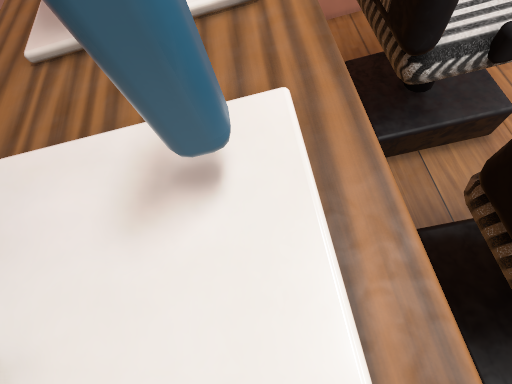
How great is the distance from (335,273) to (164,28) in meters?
0.23

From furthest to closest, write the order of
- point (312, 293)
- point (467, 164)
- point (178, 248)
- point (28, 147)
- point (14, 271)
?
point (467, 164), point (28, 147), point (14, 271), point (178, 248), point (312, 293)

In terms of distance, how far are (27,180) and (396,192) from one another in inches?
18.61

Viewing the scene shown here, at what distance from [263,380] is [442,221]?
1136 mm

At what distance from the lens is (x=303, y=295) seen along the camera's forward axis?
24.8 cm

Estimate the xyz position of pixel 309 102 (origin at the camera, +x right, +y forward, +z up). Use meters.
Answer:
(0.073, 0.368, 0.122)

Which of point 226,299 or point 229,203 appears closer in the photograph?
point 226,299

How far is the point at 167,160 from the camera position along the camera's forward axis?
340 millimetres

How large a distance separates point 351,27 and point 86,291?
6.175ft

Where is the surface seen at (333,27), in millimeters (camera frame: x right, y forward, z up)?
(473, 1648, 1005)

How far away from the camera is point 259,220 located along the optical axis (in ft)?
0.94

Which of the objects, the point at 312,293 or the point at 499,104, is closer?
the point at 312,293

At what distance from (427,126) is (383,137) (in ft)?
0.57

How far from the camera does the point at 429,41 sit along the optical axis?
0.67m

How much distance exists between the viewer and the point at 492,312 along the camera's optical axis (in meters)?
0.79

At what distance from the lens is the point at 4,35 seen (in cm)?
59.3

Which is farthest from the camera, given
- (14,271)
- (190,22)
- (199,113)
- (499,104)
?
(499,104)

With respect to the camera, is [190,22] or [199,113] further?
[199,113]

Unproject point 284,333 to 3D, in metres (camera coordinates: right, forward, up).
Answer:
(0.025, 0.238, -0.125)

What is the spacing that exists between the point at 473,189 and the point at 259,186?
56.7 cm

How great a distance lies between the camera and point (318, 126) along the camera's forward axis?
0.35m

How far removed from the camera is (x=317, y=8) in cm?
44.4

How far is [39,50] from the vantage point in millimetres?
501
